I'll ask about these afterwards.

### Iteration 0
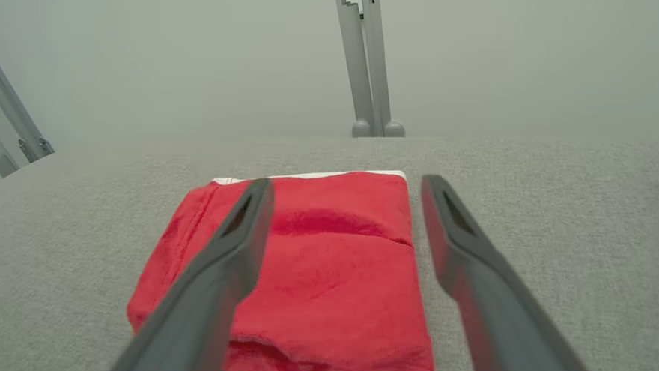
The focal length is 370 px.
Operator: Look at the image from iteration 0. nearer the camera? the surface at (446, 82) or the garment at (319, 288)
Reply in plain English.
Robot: The garment at (319, 288), by the look of it.
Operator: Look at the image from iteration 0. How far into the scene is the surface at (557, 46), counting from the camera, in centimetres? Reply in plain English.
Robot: Estimated at 57.0 cm.

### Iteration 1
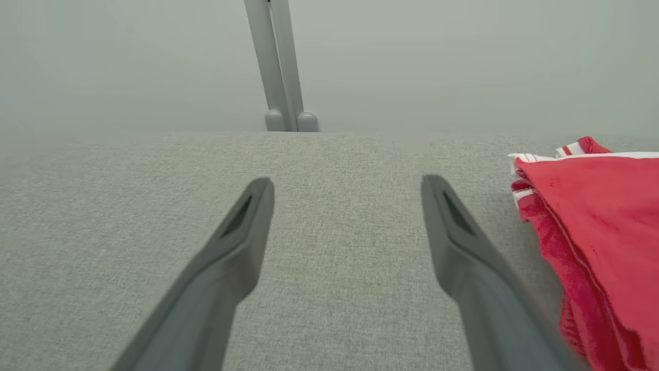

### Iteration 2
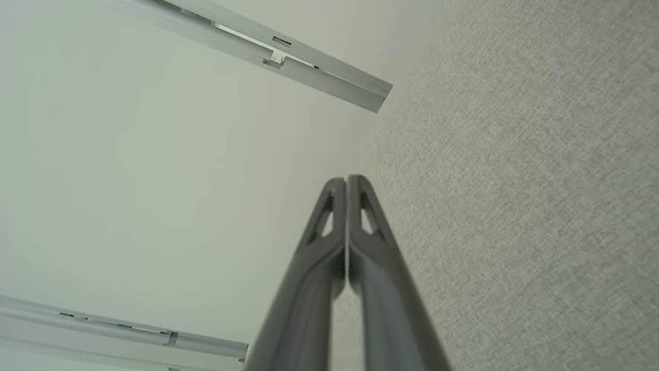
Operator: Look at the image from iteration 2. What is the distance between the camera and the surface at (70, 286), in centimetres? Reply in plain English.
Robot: Somewhere near 112.2 cm.
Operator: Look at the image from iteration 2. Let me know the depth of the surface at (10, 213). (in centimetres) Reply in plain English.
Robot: I'd estimate 94.2 cm.
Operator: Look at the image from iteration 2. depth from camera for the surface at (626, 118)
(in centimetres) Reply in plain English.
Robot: It's roughly 15.4 cm from the lens.
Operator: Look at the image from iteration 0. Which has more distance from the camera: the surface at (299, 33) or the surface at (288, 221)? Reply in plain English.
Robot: The more distant is the surface at (299, 33).
